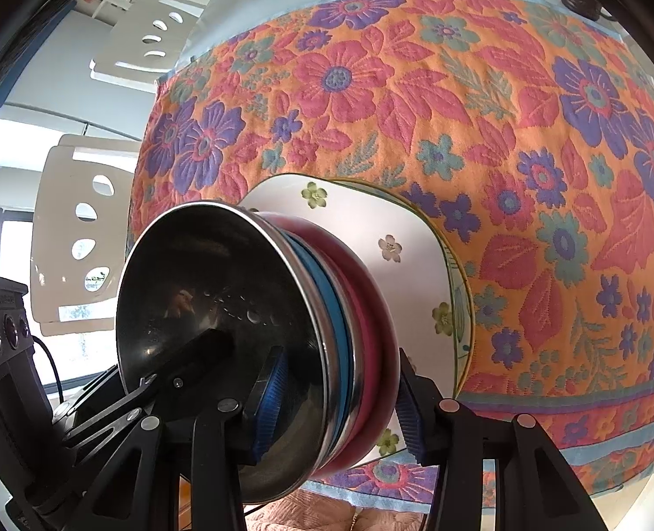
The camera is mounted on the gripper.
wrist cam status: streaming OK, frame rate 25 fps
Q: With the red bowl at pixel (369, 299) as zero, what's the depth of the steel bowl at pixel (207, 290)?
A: About 35 millimeters further away.
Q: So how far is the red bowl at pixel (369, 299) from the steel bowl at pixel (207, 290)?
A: 86 millimeters
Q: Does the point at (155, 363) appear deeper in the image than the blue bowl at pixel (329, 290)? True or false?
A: true
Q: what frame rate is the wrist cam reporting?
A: 25 fps
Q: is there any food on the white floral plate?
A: No, none visible.
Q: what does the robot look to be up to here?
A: It seems to be handling a stack of bowls and plates at a table.
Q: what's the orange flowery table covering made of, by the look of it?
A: It looks like woven fabric, probably cotton.
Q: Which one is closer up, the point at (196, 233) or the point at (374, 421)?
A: The nearer one is the point at (374, 421).
